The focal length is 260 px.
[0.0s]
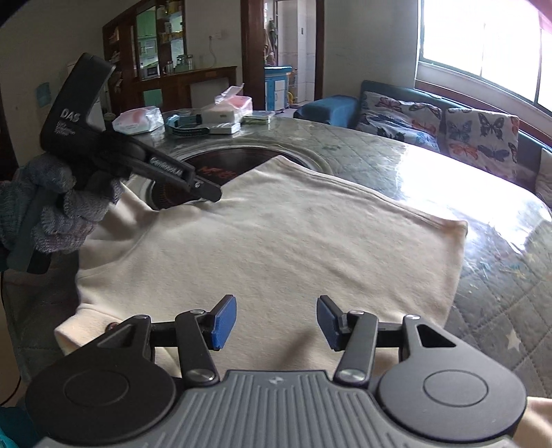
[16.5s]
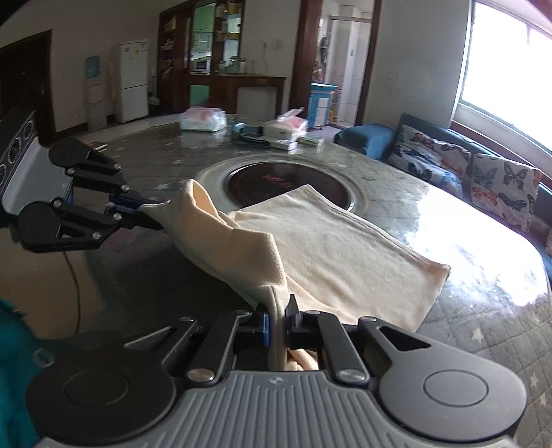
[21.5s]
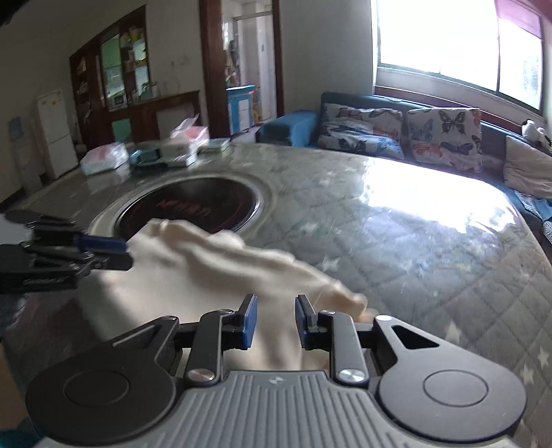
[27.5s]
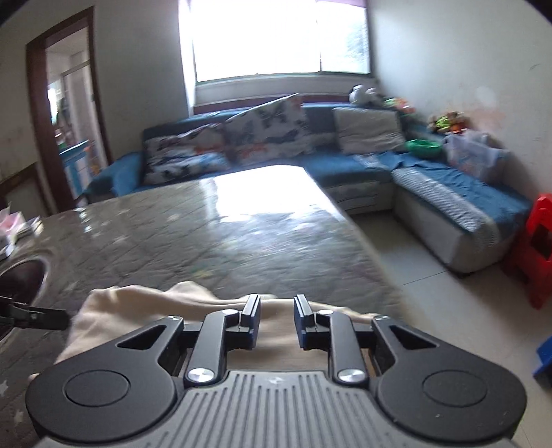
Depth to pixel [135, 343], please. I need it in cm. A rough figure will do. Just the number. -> 7
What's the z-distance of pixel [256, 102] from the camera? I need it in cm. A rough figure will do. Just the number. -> 220
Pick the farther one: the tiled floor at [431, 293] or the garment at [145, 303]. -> tiled floor
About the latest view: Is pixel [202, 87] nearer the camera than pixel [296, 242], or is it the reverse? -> pixel [296, 242]
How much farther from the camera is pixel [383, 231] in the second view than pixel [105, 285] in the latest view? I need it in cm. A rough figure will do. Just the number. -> 9
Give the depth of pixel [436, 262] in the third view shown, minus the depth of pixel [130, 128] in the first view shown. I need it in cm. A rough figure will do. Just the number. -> -30
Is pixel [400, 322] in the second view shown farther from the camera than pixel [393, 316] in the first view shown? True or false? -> True.
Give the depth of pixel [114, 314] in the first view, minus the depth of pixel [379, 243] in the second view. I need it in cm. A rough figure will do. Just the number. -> -19
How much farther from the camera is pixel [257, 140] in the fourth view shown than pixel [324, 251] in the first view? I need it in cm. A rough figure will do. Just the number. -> 159
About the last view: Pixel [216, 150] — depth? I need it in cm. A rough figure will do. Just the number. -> 180
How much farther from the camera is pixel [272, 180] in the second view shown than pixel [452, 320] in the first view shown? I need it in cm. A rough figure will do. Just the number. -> 32
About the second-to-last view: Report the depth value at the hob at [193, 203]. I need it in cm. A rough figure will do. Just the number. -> 40
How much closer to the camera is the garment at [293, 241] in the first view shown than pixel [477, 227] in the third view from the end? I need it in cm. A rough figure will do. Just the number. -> 21
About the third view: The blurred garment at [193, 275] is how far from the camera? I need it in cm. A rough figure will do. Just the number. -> 24
